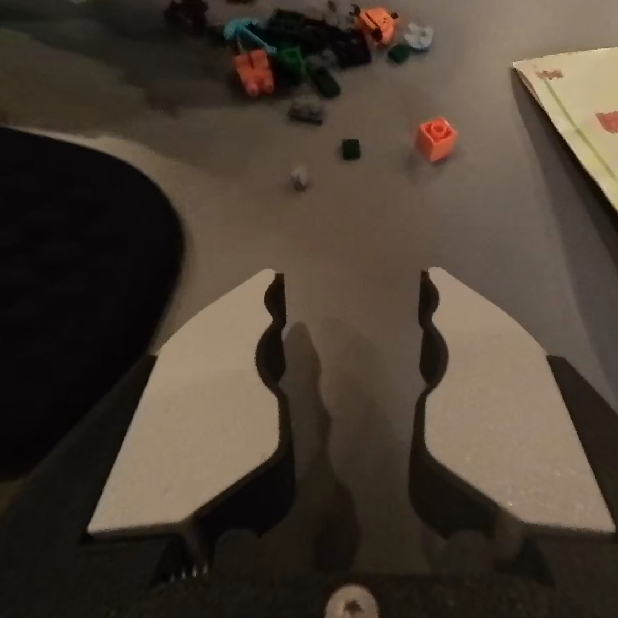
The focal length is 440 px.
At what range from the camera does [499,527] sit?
2.42 inches

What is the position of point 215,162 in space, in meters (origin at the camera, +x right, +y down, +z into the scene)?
(-0.040, -0.066, 0.201)

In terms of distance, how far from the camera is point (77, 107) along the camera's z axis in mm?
216

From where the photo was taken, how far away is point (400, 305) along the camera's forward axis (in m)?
0.171

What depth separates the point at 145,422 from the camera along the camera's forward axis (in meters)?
0.081

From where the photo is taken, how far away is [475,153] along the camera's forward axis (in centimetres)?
19.4

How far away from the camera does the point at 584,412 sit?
0.248 feet

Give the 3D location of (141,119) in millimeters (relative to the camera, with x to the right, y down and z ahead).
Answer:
(-75, -88, 212)

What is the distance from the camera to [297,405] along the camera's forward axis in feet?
0.525

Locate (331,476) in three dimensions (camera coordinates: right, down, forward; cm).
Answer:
(0.9, 5.6, 15.1)

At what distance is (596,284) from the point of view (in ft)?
0.549

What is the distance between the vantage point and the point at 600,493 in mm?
63
